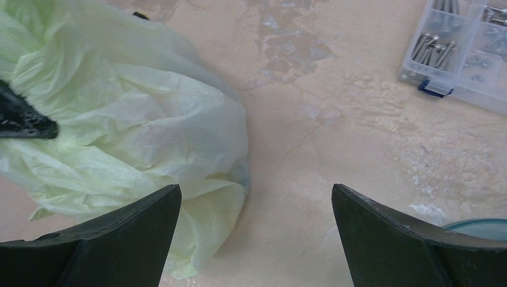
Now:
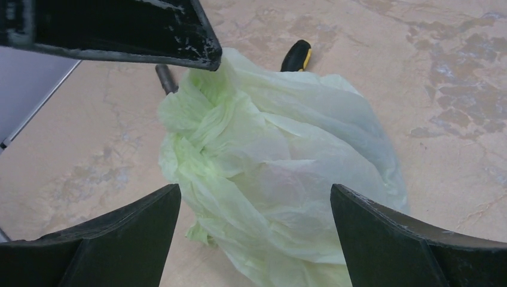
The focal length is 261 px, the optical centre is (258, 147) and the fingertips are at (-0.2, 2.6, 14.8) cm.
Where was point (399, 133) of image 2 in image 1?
[232, 89]
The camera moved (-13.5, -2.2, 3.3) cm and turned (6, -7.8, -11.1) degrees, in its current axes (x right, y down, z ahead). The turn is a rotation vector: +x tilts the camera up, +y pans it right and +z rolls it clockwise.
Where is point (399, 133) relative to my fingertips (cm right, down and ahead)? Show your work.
Same point in image 1: (232, 89)
Lens distortion: small
Corrected for the turn = (232, 89) rotated by (-6, 7.8, 11.1) degrees = (276, 117)
Shift in x = 276 - 399 = -123 px
Pixels from centre = 276 - 258 = 18 px
Depth = (focal length * move right - pixels from centre * move ahead) / shift = (261 * (-13.5) - 18 * 3.3) / (-123) = (-3523.5 - 59.4) / (-123) = -3582.9 / (-123) = 29.1 cm
Right of the camera ≈ 15.9 cm
Down from the camera ≈ -1.5 cm
From the fingertips = (right, down, depth) - fingertips = (15.9, -1.5, 29.1) - (-0.2, 2.6, 14.8) = (16.1, -4.1, 14.3) cm
Between the fingers? no
